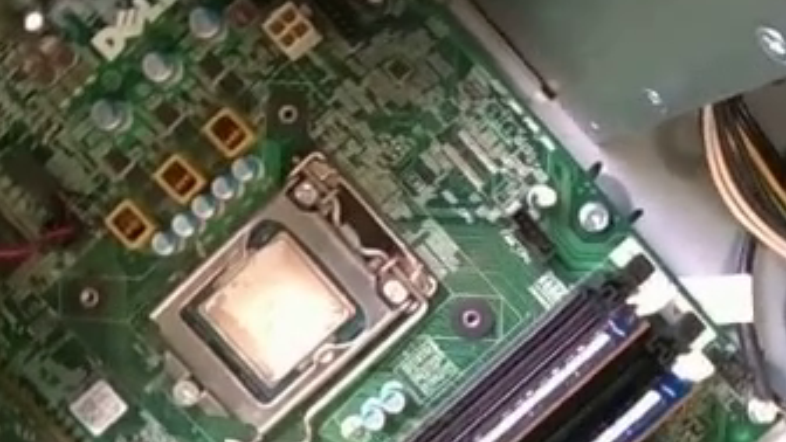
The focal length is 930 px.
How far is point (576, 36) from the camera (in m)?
0.200
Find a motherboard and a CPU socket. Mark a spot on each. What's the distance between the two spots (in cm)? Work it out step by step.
Motherboard: pixel (207, 232), depth ≈ 25.4 cm
CPU socket: pixel (314, 286), depth ≈ 25.1 cm
Gap across the image ≈ 3.3 cm
Depth gap = 25.4 − 25.1 = 0.3 cm
Total distance = √(gap across the image² + depth gap²) = √(3.3² + 0.3²) = 3.3 cm
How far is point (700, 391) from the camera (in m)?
0.260
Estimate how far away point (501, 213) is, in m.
0.254
